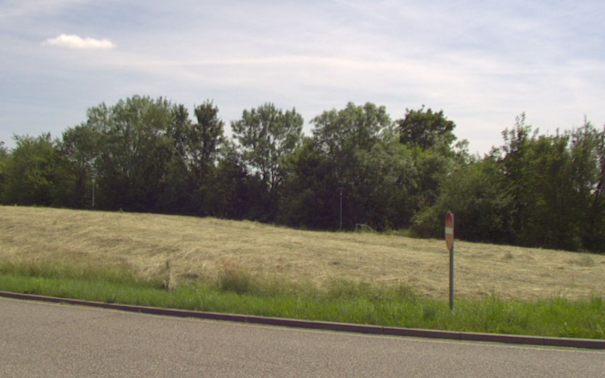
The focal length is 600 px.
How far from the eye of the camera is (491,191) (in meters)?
38.8

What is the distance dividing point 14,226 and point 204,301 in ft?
63.9

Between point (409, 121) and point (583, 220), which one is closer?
point (583, 220)

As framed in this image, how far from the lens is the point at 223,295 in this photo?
34.8ft

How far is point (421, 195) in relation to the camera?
4576 centimetres

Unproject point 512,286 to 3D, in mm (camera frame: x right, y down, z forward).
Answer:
(4339, 1989, 13136)

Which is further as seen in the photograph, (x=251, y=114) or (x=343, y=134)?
(x=251, y=114)

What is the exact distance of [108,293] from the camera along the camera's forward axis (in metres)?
10.8

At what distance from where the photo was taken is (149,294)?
11324mm

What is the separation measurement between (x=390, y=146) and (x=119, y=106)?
27.8 metres

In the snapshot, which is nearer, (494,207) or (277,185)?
(494,207)

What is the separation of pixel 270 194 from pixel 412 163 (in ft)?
40.4

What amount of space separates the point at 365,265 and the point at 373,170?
28.9 meters

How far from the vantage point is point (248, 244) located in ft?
64.5

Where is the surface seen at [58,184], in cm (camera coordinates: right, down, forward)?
(-3249, -70, 7651)

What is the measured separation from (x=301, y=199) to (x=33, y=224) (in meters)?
22.9

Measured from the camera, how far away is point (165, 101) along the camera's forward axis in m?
58.7

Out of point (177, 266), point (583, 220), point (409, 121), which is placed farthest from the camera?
point (409, 121)

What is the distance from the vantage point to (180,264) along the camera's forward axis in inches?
628

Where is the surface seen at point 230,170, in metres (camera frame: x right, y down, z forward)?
(-6.59, -1.62, 54.07)

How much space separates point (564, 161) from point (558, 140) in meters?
1.74

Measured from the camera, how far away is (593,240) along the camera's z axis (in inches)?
1430

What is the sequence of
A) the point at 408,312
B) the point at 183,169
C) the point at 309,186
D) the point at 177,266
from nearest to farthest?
the point at 408,312 < the point at 177,266 < the point at 309,186 < the point at 183,169
